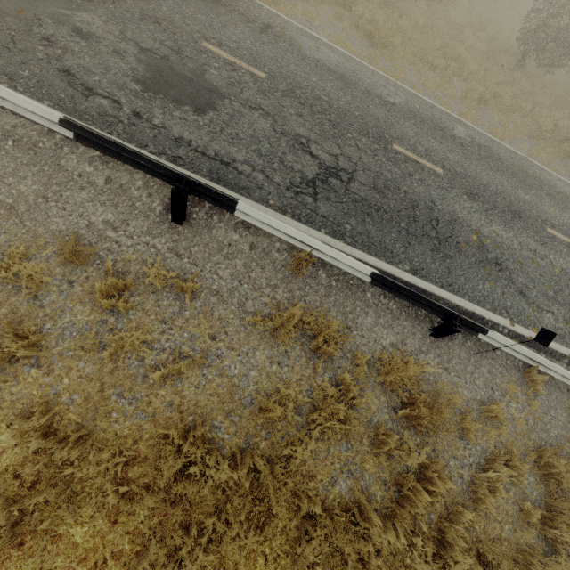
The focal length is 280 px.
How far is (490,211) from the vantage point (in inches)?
288

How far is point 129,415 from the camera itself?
3291mm

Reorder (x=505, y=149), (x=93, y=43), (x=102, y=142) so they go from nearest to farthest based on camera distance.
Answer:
(x=102, y=142) → (x=93, y=43) → (x=505, y=149)

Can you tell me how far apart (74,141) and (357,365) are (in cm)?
583

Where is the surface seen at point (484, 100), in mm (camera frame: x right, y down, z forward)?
(7503, -6966, 10742)

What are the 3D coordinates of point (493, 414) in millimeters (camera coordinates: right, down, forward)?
(3518, 2183, 4801)

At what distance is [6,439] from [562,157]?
57.7 feet

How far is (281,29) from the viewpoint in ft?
26.1

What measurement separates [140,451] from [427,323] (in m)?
5.02

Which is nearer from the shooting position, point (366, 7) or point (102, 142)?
point (102, 142)

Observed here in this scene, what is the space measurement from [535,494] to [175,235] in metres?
7.18

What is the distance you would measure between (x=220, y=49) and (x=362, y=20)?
21.6ft

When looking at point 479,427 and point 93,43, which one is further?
point 93,43

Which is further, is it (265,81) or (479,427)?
(265,81)

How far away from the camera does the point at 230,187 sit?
5070 mm

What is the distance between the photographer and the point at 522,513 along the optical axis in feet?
14.6

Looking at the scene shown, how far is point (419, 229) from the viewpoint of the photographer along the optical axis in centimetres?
618

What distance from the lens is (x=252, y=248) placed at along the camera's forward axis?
4.87 meters

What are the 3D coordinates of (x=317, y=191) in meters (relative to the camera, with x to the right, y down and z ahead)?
(0.65, -1.85, 5.66)

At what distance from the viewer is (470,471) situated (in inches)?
175

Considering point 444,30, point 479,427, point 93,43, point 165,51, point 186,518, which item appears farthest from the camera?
point 444,30

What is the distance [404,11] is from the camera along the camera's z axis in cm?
1231

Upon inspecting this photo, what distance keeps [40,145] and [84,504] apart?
496cm
